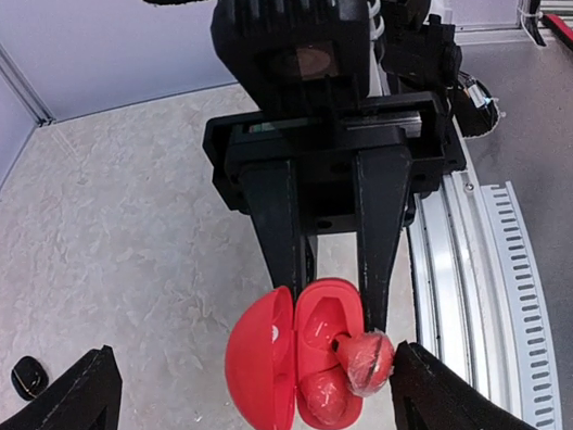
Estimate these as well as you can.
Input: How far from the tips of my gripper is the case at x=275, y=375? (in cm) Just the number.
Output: 0.6
